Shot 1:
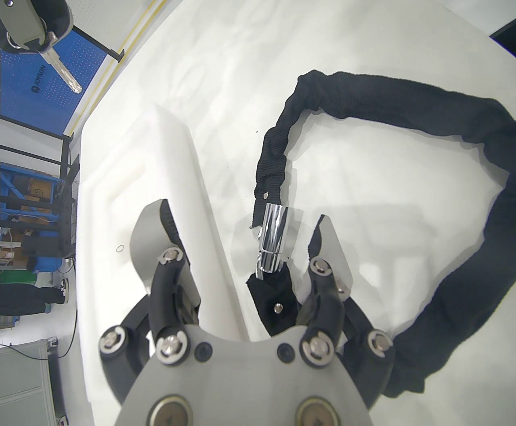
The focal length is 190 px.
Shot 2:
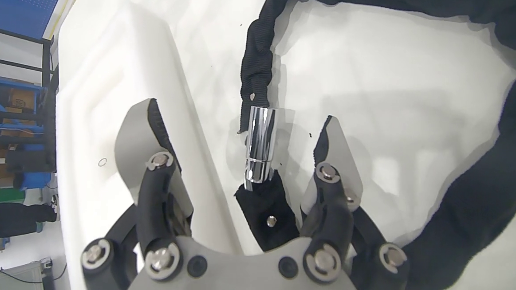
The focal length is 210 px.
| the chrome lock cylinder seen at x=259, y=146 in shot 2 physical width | 1.8 centimetres |
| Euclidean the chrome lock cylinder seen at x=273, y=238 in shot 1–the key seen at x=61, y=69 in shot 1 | 20.8 centimetres |
